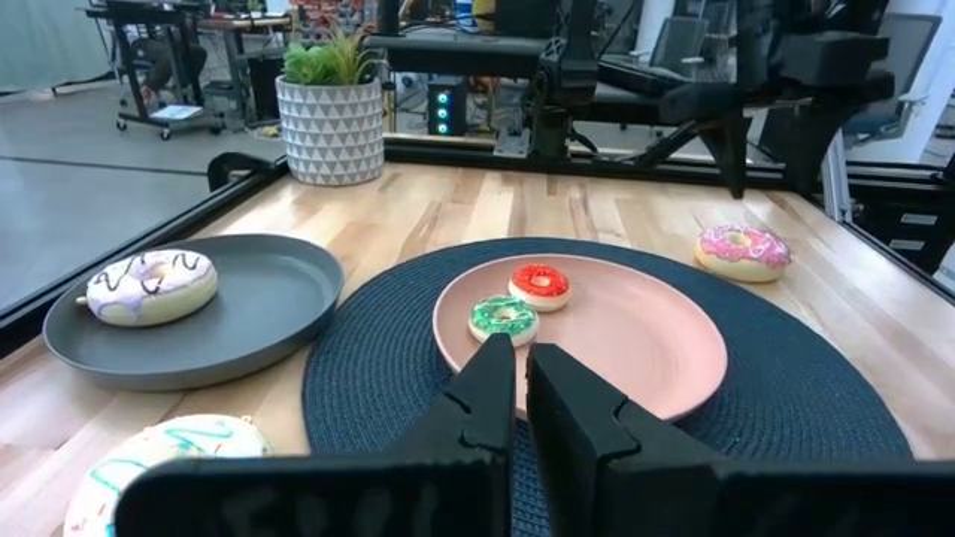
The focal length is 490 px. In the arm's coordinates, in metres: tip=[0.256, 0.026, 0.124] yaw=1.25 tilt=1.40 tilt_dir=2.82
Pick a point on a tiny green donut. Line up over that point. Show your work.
Tiny green donut: at (502, 313)
Going straight down, the gripper lands: below the image
Gap right in the image ≈ 0.009 m
Gap up in the image ≈ 0.208 m
Image right, in the arm's axes = (cos(yaw), sin(yaw)) = (cos(1.25), sin(1.25)) = (0.315, 0.949)
Image up, in the arm's axes = (-sin(yaw), cos(yaw)) = (-0.949, 0.315)
Move = gap right × image right + gap up × image up = 0.009 × (0.315, 0.949) + 0.208 × (-0.949, 0.315) = (-0.195, 0.074) m
Goal = tip + move = (0.256, 0.026) + (-0.195, 0.074) = (0.061, 0.100) m
Length of the move = √((-0.195)² + 0.074²) = 0.209 m
Lined up already (within 0.02 m)? 0.209 ≥ 0.02, so no
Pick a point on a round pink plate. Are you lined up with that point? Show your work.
Round pink plate: at (631, 327)
Going straight down, the gripper lands: below the image
Gap right in the image ≈ 0.109 m
Gap up in the image ≈ 0.217 m
Image right, in the arm's axes = (cos(yaw), sin(yaw)) = (cos(1.25), sin(1.25)) = (0.315, 0.949)
Image up, in the arm's axes = (-sin(yaw), cos(yaw)) = (-0.949, 0.315)
Move = gap right × image right + gap up × image up = 0.109 × (0.315, 0.949) + 0.217 × (-0.949, 0.315) = (-0.172, 0.172) m
Goal = tip + move = (0.256, 0.026) + (-0.172, 0.172) = (0.084, 0.198) m
Length of the move = √((-0.172)² + 0.172²) = 0.243 m
Lined up (within 0.02 m)? 0.243 ≥ 0.02, so no
